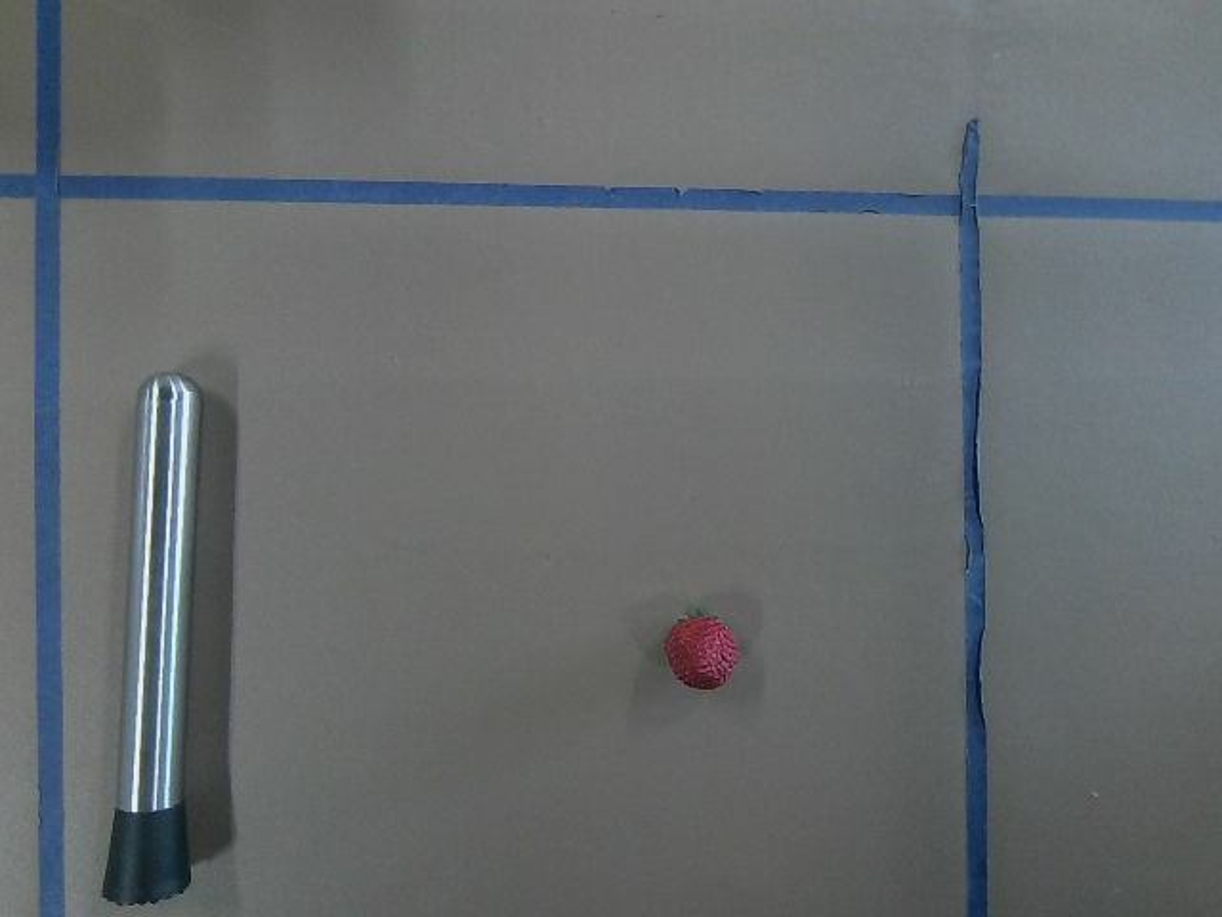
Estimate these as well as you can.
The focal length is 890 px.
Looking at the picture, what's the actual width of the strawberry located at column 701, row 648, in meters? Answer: ~0.030 meters
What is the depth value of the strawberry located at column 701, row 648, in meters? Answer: ~0.363 meters
